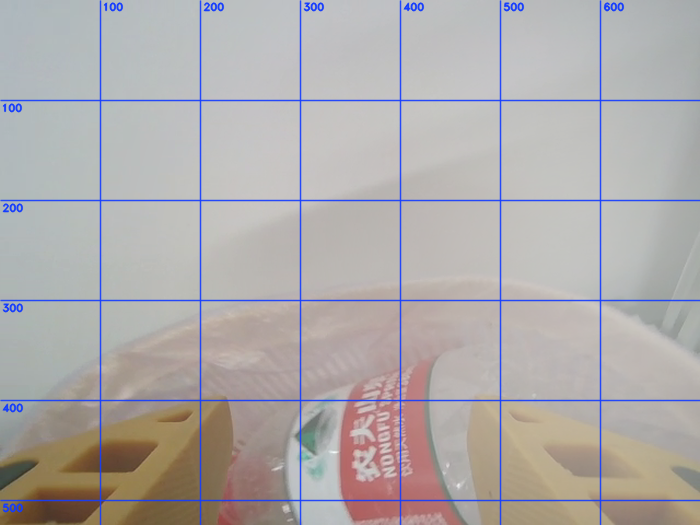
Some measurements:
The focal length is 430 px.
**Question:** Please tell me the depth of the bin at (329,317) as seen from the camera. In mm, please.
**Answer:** Somewhere near 157 millimetres.

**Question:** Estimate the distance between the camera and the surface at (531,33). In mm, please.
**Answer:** The camera is 241 millimetres from the surface at (531,33).

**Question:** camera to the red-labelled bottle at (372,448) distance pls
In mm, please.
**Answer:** 148 millimetres.

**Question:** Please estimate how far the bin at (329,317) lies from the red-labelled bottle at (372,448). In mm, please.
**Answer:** Looks like 48 millimetres.

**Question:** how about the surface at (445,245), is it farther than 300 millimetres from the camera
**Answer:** yes

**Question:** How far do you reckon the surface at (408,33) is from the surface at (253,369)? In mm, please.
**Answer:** 194 millimetres

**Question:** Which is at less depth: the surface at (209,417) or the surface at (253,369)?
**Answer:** The surface at (209,417) sits closer.

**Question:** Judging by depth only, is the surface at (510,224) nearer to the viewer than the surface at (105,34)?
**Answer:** no

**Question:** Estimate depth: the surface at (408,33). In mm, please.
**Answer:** Somewhere near 237 millimetres.

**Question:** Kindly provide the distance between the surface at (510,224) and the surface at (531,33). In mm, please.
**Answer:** Just about 158 millimetres.

